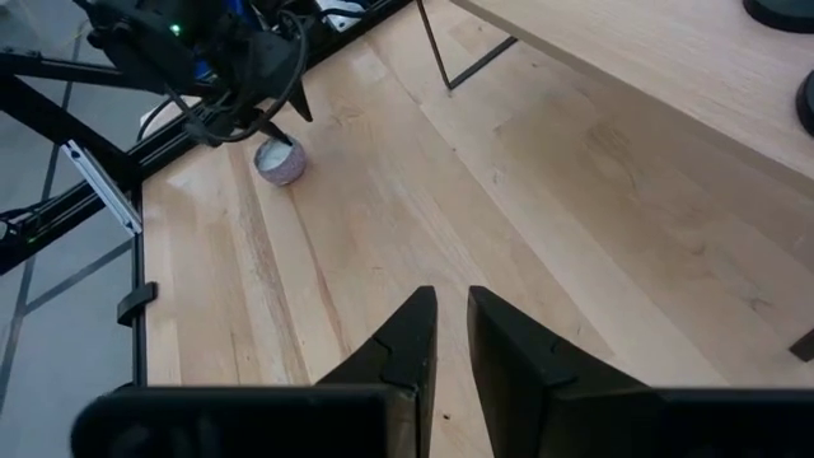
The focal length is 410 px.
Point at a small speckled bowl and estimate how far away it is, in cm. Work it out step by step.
Position in the image: (281, 160)
Edges: (263, 177), (297, 142)
Size in the image = √((297 − 263)² + (177 − 142)²) = 49 px
True size ≈ 5.9 cm
Depth = focal length × true size / size in the image = 410 × 5.9 / 49 = 49.4 cm
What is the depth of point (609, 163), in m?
0.38
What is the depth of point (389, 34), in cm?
60.3
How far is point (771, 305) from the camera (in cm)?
27.9
